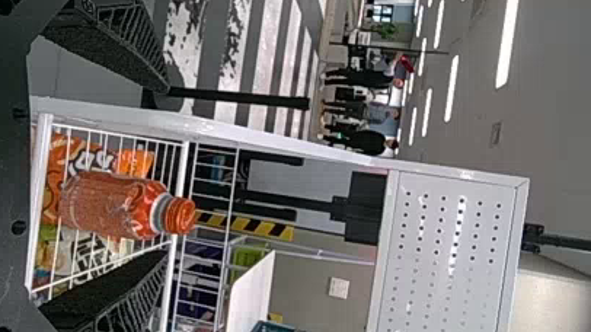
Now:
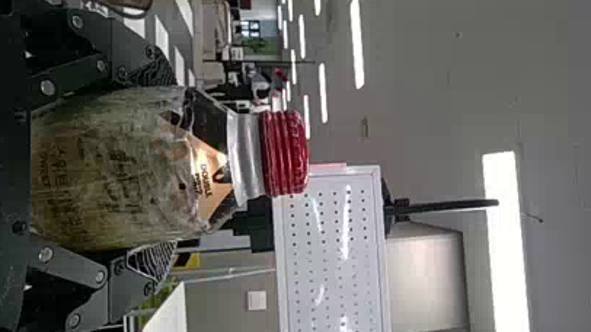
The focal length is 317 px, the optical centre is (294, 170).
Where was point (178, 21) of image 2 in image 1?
[313, 3]
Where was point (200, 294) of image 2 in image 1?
[287, 268]
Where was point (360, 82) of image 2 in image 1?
[501, 82]
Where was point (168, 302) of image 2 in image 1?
[258, 266]
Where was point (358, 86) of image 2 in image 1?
[498, 86]
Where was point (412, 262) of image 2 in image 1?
[528, 301]
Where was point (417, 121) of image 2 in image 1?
[572, 135]
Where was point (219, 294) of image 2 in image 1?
[304, 272]
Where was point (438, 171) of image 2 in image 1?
out of view
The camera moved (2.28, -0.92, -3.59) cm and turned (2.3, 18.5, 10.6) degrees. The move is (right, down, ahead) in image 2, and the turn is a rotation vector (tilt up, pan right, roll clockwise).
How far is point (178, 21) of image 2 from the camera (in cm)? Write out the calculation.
Match in image 1: (313, 3)
Lens distortion: small
Corrected for the turn = (313, 3) rotated by (-2.3, -18.5, -10.6) degrees = (178, 20)
Parallax in y = 20 − 21 = -1 px, too small to triangulate
Estimated depth ≈ 519.4 cm
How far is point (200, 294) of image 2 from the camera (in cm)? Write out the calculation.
Match in image 1: (287, 268)
Lens distortion: small
Corrected for the turn = (287, 268) rotated by (-2.3, -18.5, -10.6) degrees = (201, 297)
Parallax in y = 297 − 294 = 3 px, too small to triangulate
Estimated depth ≈ 214.2 cm
